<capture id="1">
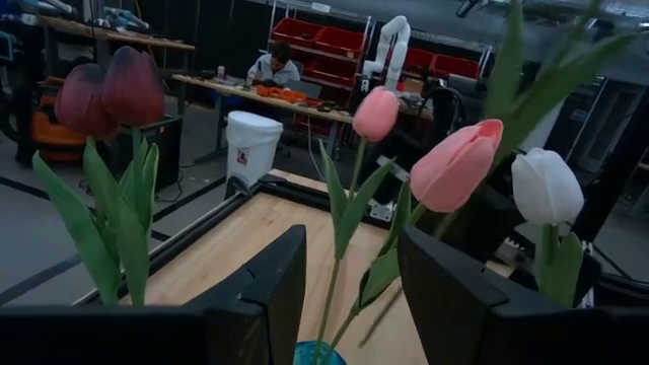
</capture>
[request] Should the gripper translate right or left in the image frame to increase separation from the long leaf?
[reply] right
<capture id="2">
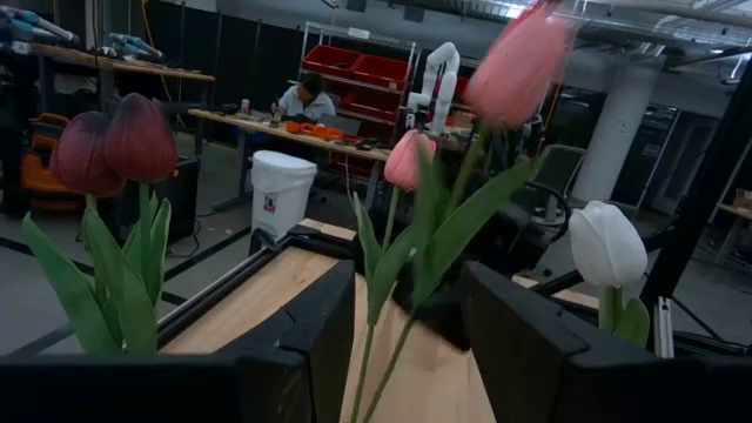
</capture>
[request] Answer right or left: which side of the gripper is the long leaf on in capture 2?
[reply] left
